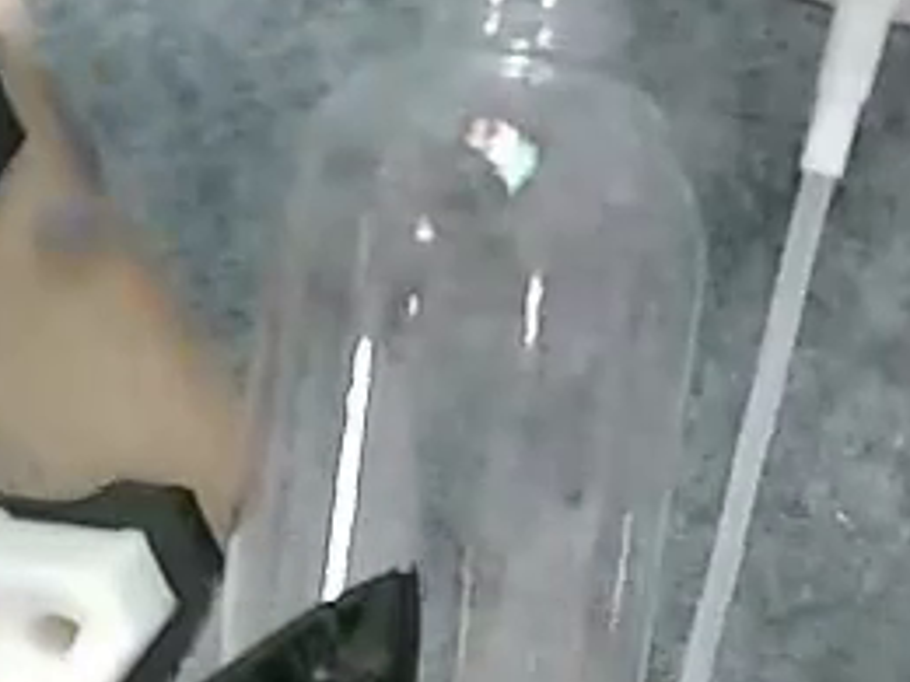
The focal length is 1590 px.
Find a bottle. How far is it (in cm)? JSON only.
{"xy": [481, 306], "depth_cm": 17.5}
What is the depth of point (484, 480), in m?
0.179
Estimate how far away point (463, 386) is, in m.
0.177
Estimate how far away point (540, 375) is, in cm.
17.7
